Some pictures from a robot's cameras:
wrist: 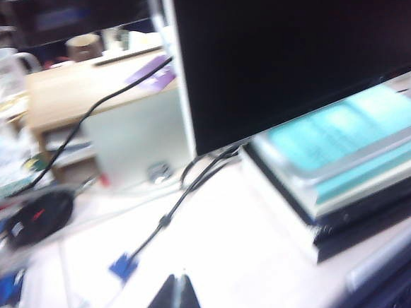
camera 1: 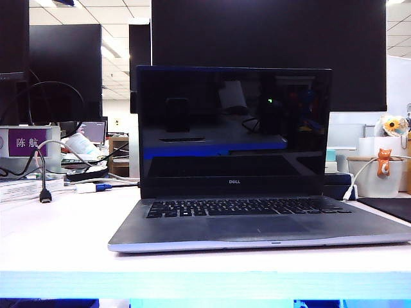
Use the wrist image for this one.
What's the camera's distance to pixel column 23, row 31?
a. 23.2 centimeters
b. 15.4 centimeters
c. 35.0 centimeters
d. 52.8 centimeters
d
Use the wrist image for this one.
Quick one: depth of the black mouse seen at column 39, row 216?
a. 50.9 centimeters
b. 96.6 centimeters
a
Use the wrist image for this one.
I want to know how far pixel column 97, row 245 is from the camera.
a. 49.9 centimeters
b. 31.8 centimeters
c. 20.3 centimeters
a
